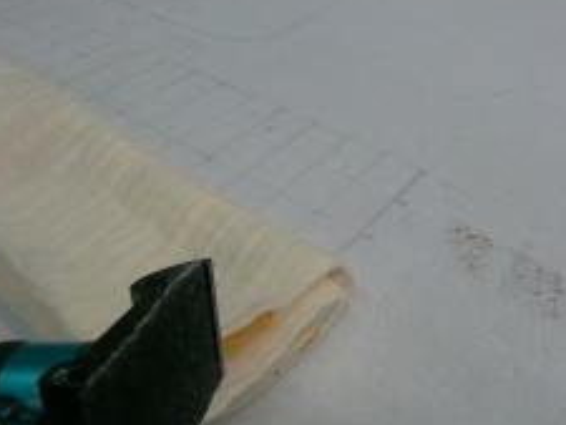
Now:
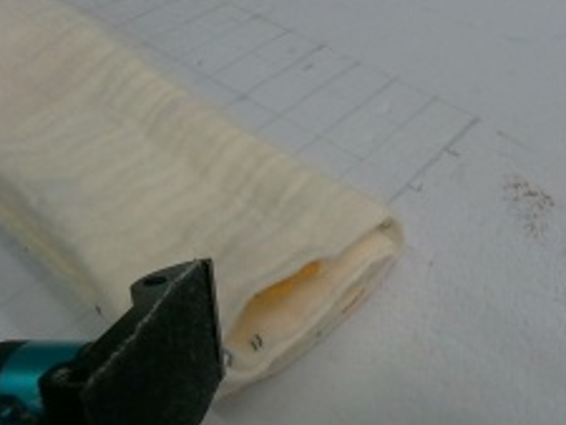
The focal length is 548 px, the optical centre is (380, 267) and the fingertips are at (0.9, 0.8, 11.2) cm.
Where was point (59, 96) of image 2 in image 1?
[41, 168]
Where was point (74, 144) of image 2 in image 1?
[53, 209]
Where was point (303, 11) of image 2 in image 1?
[265, 77]
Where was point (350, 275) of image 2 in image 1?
[302, 320]
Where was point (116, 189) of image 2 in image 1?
[94, 254]
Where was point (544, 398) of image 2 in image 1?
[482, 421]
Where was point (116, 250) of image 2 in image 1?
[93, 310]
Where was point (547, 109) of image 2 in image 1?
[487, 159]
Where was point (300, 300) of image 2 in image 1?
[255, 346]
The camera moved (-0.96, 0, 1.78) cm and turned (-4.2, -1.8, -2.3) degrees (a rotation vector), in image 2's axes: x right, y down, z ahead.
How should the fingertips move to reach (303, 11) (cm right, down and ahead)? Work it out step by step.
Match in image 1: (265, 77)
Lens distortion: small
Corrected for the turn = (265, 77) rotated by (4.2, 1.8, 2.3) degrees = (288, 28)
Disparity in y = 28 - 11 = 17 px
Pixels from centre = 28 - 267 = -239 px
Depth = (focal length * move down - pixels from centre * move ahead) / disparity = (548 * 0 - (-239) * 1.78) / 17 = (0 - (-425.42)) / 17 = 425.42 / 17 = 25.0 cm
Right of the camera = (x - centre x) * depth / focal length = (303 - 380) * 25.0 / 548 = -3.5 cm
Down from the camera = (y - centre y) * depth / focal length = (11 - 267) * 25.0 / 548 = -11.7 cm
Offset = (right, down, depth) - fingertips = (-3.5, -11.7, 25.0) - (0.9, 0.8, 11.2) = (-4.4, -12.5, 13.8) cm
Between the fingers? no
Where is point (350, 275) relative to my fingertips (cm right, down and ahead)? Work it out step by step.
Match in image 1: (302, 320)
Lens distortion: small
Corrected for the turn = (302, 320) rotated by (4.2, 1.8, 2.3) degrees = (319, 277)
Disparity in x = 319 - 350 = -31 px
Pixels from centre = 319 - 380 = -61 px
Depth = (focal length * move right - pixels from centre * move ahead) / disparity = (548 * (-0.96) - (-61) * 1.78) / (-31) = (-526.08 - (-108.58)) / (-31) = -417.5 / (-31) = 13.5 cm
Right of the camera = (x - centre x) * depth / focal length = (350 - 380) * 13.5 / 548 = -0.7 cm
Down from the camera = (y - centre y) * depth / focal length = (275 - 267) * 13.5 / 548 = 0.2 cm
Offset = (right, down, depth) - fingertips = (-0.7, 0.2, 13.5) - (0.9, 0.8, 11.2) = (-1.6, -0.6, 2.3) cm
Between the fingers? no
